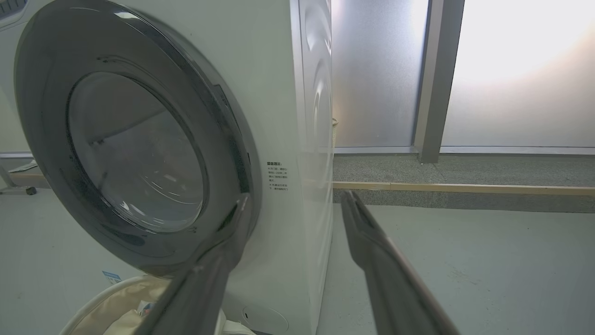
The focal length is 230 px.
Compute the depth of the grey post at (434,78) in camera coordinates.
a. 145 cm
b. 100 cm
b. 100 cm
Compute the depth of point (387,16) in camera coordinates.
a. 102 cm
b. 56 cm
a. 102 cm
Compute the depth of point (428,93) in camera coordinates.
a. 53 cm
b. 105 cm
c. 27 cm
b. 105 cm
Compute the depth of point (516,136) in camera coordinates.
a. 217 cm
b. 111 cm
b. 111 cm
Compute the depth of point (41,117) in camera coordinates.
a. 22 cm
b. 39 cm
b. 39 cm
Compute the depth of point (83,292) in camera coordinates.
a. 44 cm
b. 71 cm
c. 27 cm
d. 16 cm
b. 71 cm
